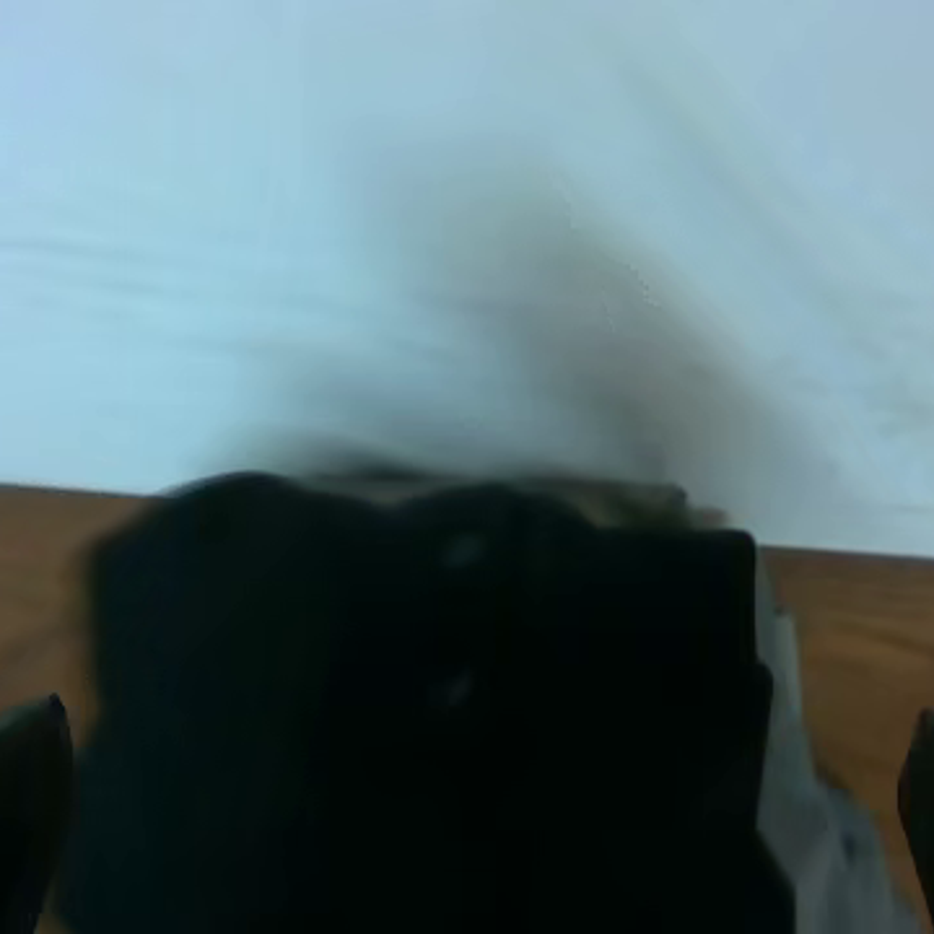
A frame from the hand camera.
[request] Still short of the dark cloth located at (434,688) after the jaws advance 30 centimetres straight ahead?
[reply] no
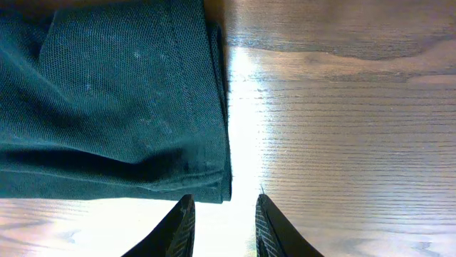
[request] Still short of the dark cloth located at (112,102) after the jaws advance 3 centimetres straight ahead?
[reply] yes
